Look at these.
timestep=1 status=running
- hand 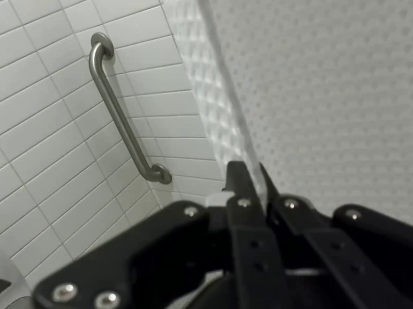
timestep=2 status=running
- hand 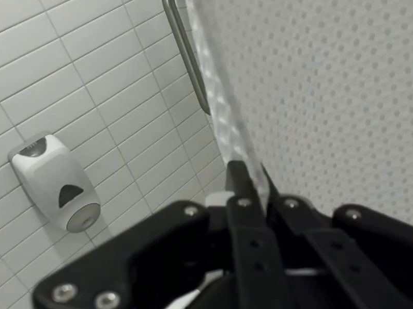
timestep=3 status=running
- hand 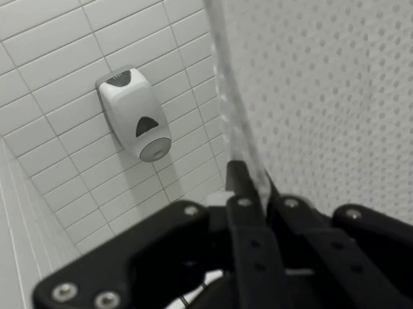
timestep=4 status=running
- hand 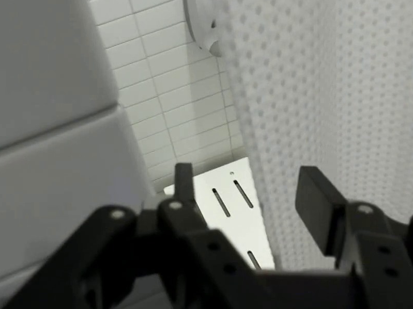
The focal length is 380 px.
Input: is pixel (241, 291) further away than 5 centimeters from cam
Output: yes
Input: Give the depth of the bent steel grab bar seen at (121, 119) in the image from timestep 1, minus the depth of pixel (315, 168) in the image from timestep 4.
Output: 100.2 centimeters
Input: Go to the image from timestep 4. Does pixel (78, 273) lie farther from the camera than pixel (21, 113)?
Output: no
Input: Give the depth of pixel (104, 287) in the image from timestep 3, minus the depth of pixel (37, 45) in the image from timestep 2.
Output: -90.6 centimeters
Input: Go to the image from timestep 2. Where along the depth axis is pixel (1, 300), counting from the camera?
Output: 111.9 centimeters
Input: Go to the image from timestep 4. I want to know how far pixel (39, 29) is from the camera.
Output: 14.2 centimeters
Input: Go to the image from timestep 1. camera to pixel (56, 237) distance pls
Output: 113.5 centimeters
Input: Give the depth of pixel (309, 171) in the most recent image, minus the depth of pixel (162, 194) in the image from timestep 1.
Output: -121.5 centimeters
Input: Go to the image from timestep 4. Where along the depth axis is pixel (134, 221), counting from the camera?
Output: 11.8 centimeters
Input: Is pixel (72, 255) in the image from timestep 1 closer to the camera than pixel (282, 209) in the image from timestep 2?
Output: no
